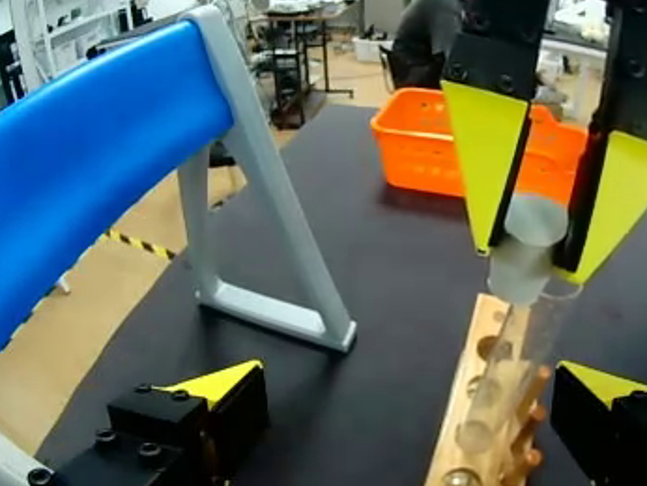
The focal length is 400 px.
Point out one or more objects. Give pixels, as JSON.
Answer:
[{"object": "blue rounded bar", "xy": [34, 206]}]

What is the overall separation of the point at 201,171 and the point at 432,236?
266mm

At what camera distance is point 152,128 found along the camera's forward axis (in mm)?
175

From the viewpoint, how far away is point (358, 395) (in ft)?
0.994

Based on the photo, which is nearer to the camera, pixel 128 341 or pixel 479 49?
pixel 479 49

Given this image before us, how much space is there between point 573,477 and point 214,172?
2208 millimetres

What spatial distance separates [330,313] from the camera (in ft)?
1.030

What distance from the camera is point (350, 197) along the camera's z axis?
1.664ft

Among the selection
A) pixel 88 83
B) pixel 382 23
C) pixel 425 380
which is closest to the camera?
pixel 88 83

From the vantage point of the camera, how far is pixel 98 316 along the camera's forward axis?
1.454m

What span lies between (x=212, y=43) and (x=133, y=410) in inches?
7.59

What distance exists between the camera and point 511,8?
7.6 centimetres

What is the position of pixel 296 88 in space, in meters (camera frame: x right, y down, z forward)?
(-0.219, -1.060, 2.619)

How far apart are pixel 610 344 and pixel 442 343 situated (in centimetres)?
16.3

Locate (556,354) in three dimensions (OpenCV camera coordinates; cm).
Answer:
(20.0, 10.2, 29.7)

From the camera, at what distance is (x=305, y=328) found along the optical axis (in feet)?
1.124

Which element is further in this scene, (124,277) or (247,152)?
(124,277)

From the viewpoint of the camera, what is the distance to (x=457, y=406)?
19.9 centimetres
